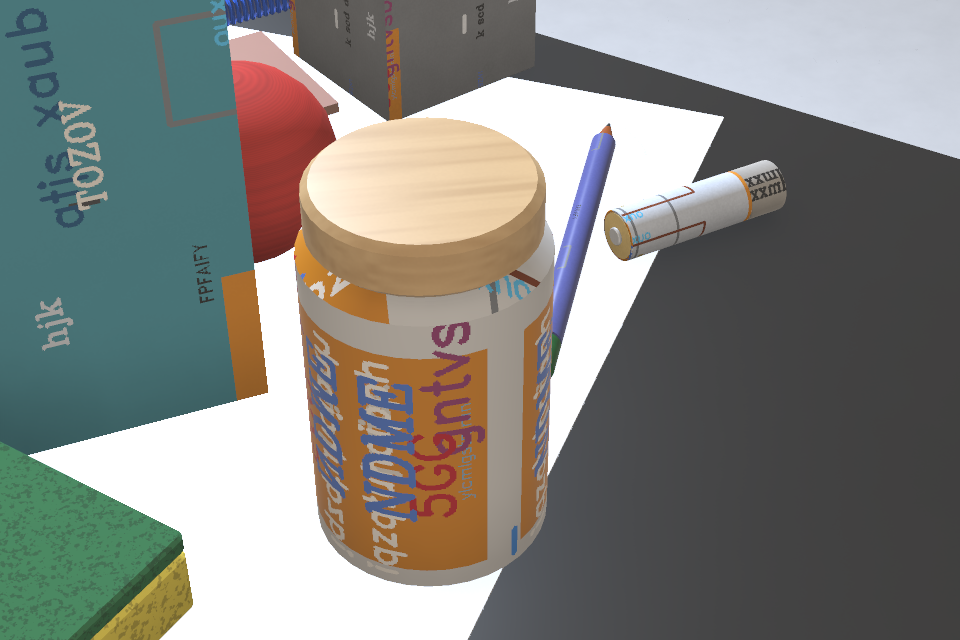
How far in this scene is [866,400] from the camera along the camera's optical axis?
49.3 centimetres

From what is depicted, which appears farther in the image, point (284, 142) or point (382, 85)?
point (382, 85)

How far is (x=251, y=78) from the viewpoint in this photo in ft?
1.704

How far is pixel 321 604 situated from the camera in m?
0.428

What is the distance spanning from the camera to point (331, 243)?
14.50 inches

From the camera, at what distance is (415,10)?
23.54 inches

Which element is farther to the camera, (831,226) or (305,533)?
(831,226)

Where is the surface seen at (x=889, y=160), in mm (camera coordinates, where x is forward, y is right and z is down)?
(599, 154, -60)

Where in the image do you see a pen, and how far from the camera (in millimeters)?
(579, 234), 546 millimeters

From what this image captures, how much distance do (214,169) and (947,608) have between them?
0.759ft

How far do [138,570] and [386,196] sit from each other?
114 mm

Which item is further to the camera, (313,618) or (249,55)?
(249,55)

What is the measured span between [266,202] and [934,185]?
0.247m

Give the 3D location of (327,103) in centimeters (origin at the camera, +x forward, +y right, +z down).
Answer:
(62.4, -6.0, -8.5)

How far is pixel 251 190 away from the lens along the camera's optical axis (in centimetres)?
50.7

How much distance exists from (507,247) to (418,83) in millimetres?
262

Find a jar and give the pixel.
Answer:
(427, 347)

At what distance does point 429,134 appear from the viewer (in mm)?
397

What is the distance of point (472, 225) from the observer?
0.367 metres
